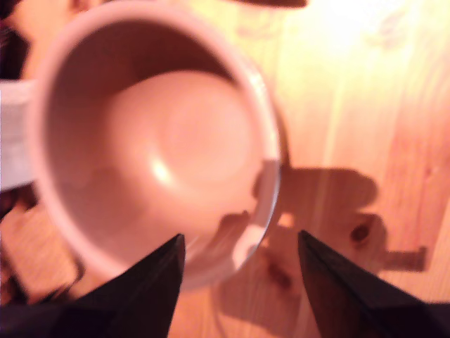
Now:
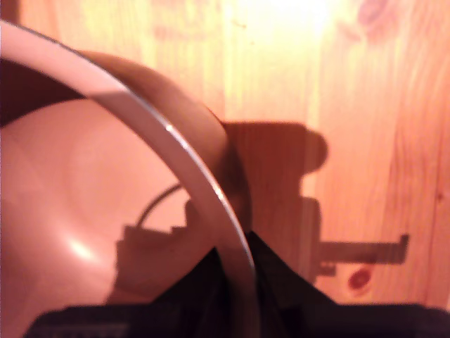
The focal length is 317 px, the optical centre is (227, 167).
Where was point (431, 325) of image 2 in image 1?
on the gripper
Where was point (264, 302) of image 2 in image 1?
on the gripper
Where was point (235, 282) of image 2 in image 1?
moved
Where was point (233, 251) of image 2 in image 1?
moved
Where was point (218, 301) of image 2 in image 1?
on the gripper
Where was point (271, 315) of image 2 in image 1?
on the gripper
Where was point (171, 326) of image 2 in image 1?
on the gripper
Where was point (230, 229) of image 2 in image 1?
moved
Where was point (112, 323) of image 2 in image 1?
on the gripper
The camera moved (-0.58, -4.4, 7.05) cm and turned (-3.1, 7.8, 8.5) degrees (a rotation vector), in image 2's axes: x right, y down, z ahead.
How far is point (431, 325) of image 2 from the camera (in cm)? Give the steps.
In image 1: it moves with the camera, so can't triangulate
Estimated depth ≈ 5.2 cm
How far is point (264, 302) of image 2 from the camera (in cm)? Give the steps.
In image 1: it moves with the camera, so can't triangulate
Estimated depth ≈ 9.3 cm
